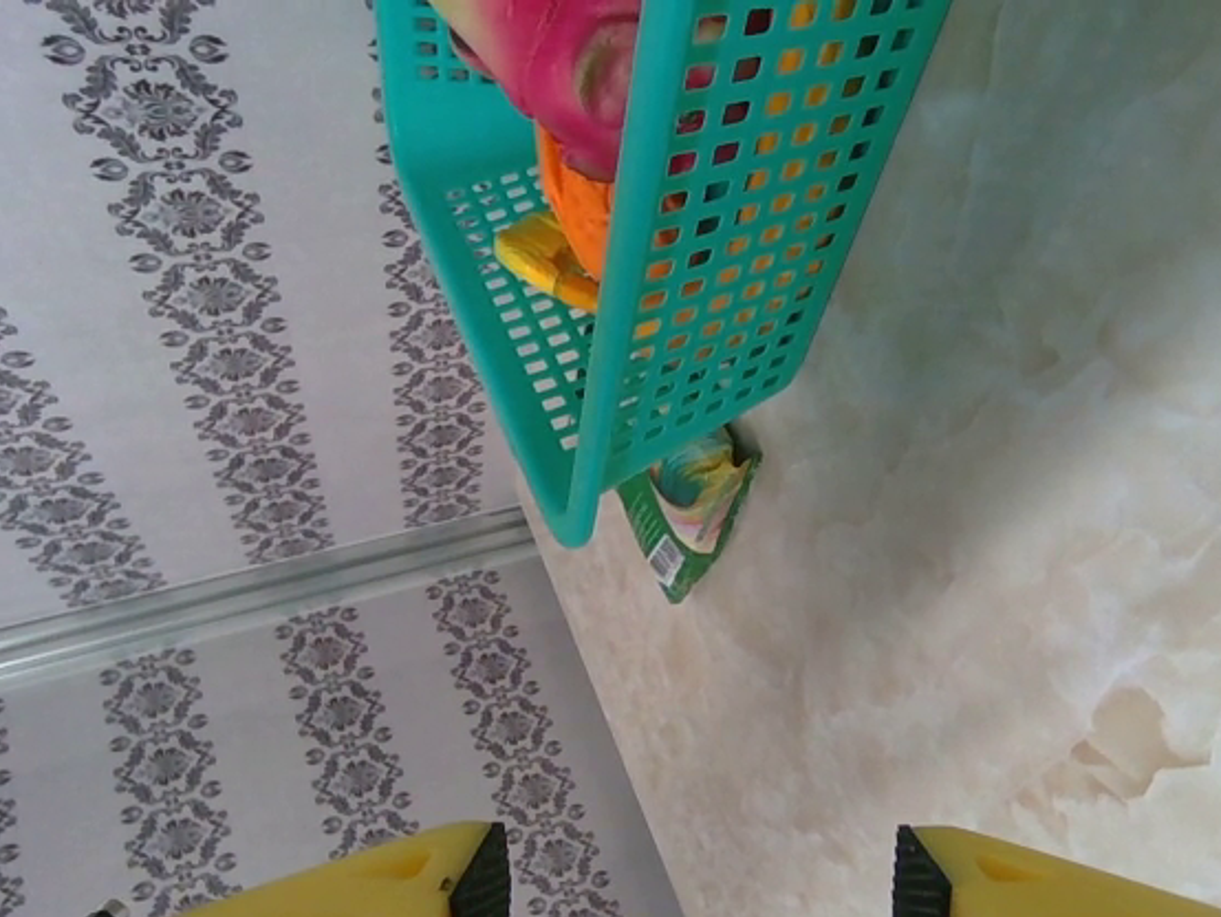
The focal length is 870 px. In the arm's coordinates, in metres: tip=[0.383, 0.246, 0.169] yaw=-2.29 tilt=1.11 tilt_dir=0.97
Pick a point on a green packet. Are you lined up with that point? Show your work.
Green packet: at (686, 501)
Going straight down, the gripper lands: right of the image
Error right in the image: about -0.272 m
Error up in the image: about -0.124 m
Image right, in the arm's axes = (cos(yaw), sin(yaw)) = (cos(-2.29), sin(-2.29)) = (-0.659, -0.752)
Image up, in the arm's axes = (-sin(yaw), cos(yaw)) = (0.752, -0.659)
Move = error right * image right + error up * image up = -0.272 * (-0.659, -0.752) + (-0.124) * (0.752, -0.659) = (0.086, 0.286) m
Goal = tip + move = (0.383, 0.246) + (0.086, 0.286) = (0.469, 0.532) m
Length of the move = sqrt(0.086^2 + 0.286^2) = 0.299 m
Lined up (within 0.02 m)? 0.299 >= 0.02, so no
